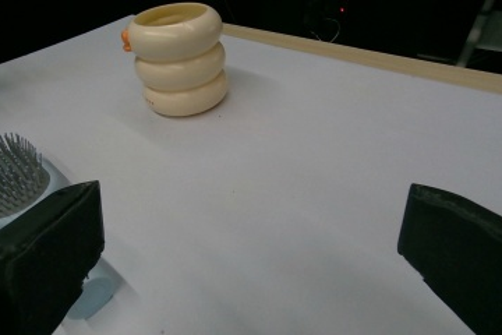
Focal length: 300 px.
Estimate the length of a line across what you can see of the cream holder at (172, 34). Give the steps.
Physical span ≈ 9.6 cm
Edge pixels: (135, 67), (223, 52)
Apparent span = √((223 - 135)² + (67 - 52)²) = 89 px
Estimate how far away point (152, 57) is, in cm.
30.2
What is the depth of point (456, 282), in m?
0.068
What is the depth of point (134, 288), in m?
0.202
